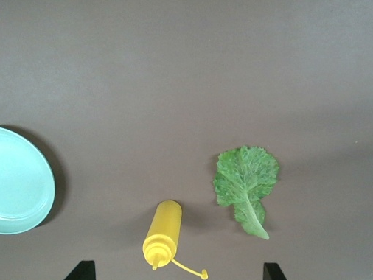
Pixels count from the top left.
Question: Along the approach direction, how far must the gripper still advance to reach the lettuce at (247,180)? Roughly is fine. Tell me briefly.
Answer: Looks like 33 cm.

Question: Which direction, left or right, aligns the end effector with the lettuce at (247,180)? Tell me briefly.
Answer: Pretty sure it's right.

